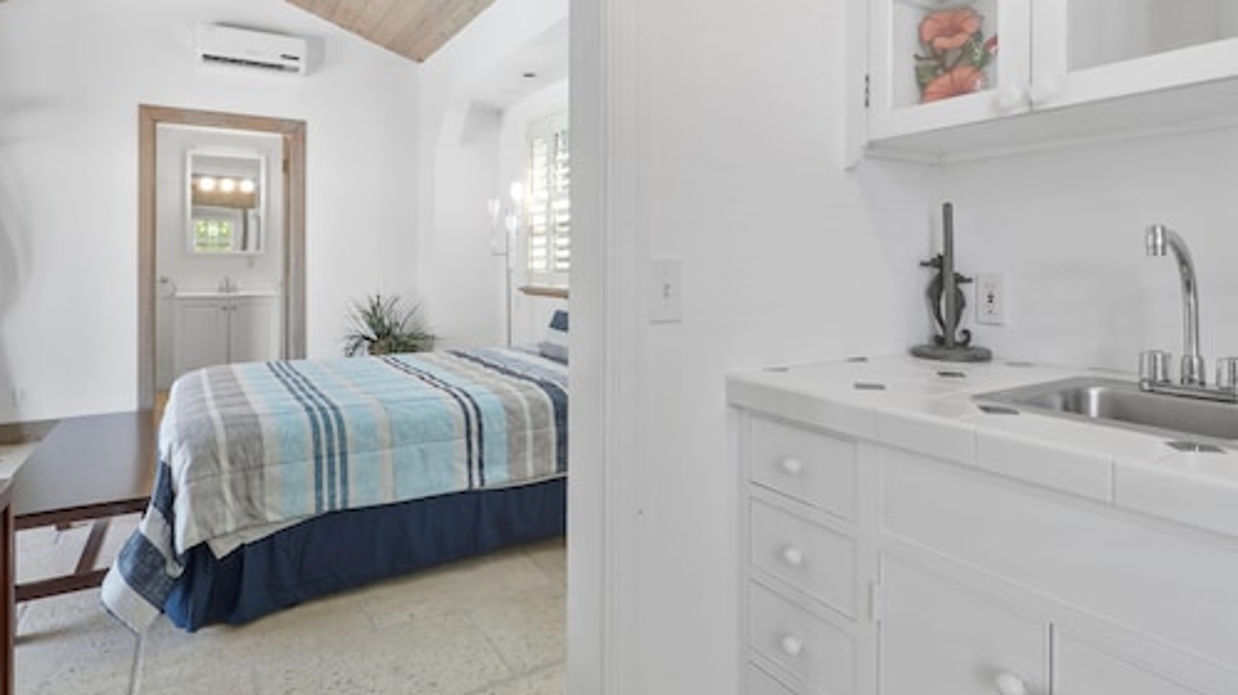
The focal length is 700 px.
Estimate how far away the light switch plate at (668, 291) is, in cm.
135.5
